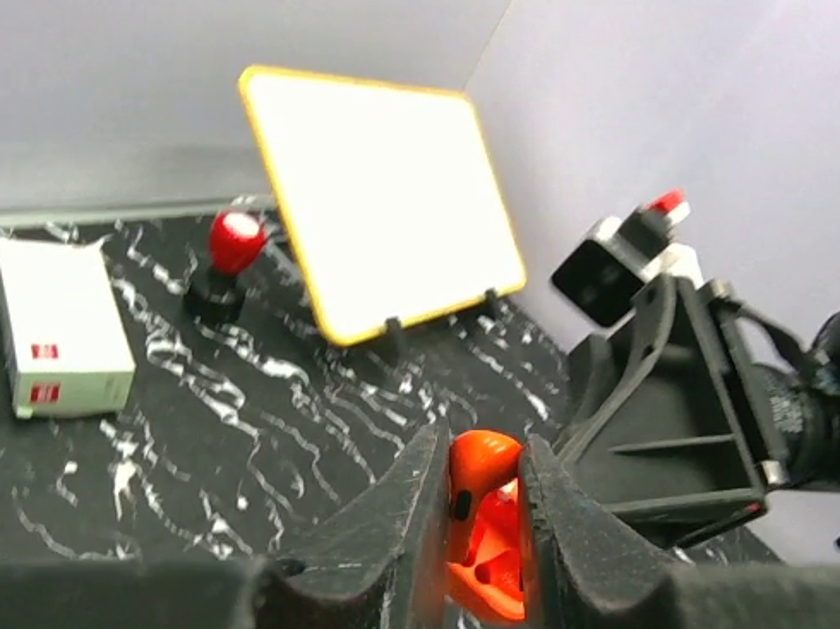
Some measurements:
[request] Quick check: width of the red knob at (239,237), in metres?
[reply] 0.036 metres
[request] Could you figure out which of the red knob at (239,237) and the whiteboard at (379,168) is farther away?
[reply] The whiteboard
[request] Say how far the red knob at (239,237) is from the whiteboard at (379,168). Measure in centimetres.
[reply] 16.5 centimetres
